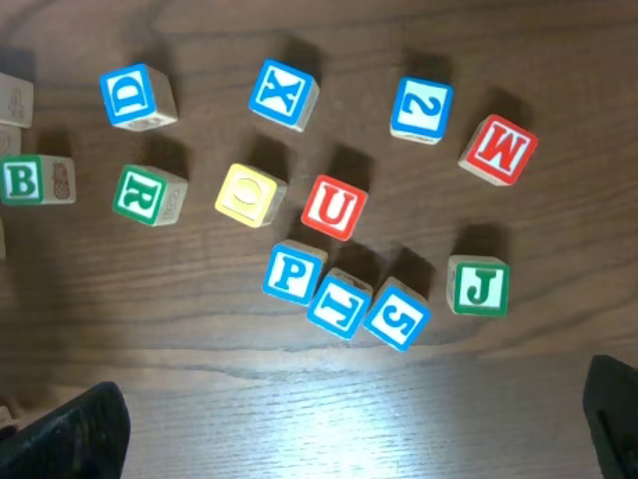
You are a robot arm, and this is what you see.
Query: If the yellow block at column 253, row 190 tows the blue block at column 423, row 102 behind it, which way is the pair heading in the image, left or right?
Result: left
Query: If the blue cube at column 287, row 89 is towed to the right on screen, is it being pulled toward the blue block at column 423, row 102?
Result: yes
Query: If y counts upward from the bottom of the image, does max(y of the blue cube at column 287, row 89, y of the yellow block at column 253, row 190) equal the y of the blue cube at column 287, row 89?
Result: yes
